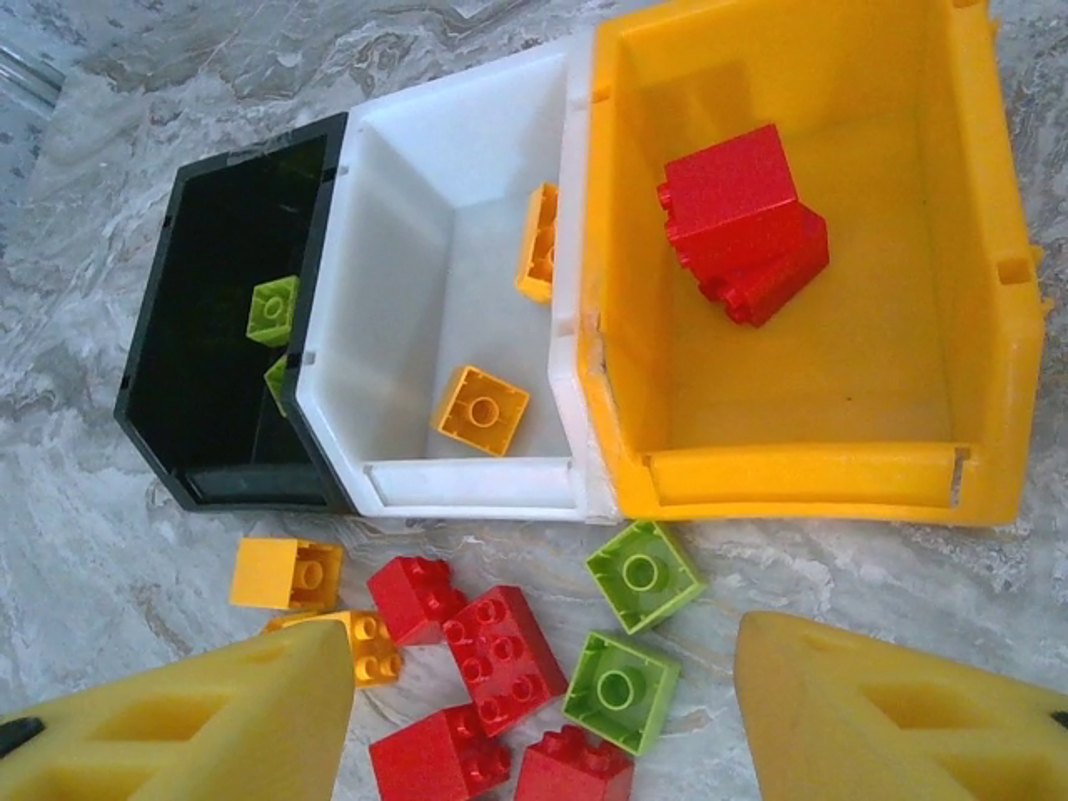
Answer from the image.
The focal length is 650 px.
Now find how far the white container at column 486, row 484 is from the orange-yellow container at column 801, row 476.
115 millimeters
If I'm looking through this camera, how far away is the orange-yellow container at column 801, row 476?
204 millimeters
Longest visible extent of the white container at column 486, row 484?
186 millimeters
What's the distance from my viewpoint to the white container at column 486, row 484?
255 millimeters
